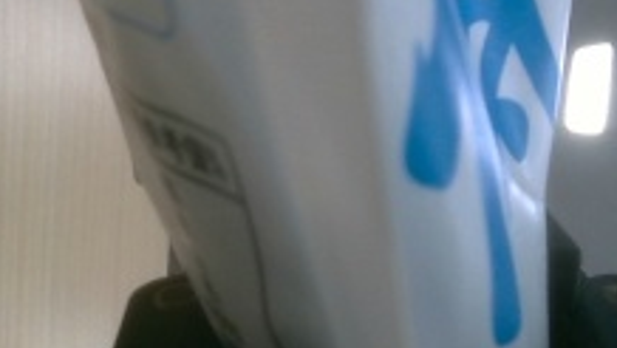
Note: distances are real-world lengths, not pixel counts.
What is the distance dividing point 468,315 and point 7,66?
9.14 inches

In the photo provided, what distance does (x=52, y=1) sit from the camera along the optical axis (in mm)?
274

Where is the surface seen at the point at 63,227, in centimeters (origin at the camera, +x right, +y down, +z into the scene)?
(-12.4, 2.7, 31.2)

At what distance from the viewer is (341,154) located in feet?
0.172

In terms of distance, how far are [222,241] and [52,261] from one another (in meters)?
0.272

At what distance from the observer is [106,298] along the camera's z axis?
38.9 centimetres

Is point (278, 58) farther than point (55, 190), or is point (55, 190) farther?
point (55, 190)

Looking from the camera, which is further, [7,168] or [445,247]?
[7,168]

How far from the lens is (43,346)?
1.000ft

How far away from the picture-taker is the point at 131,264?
1.428 feet

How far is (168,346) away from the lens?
0.225ft

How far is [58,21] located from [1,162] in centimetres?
7.5

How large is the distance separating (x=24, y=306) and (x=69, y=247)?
0.050 m

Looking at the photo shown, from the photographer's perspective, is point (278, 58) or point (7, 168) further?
point (7, 168)

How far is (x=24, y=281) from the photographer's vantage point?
0.901 feet

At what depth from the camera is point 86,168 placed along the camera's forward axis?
33.4 cm

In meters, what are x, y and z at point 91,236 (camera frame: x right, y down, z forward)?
(-0.123, 0.035, 0.351)
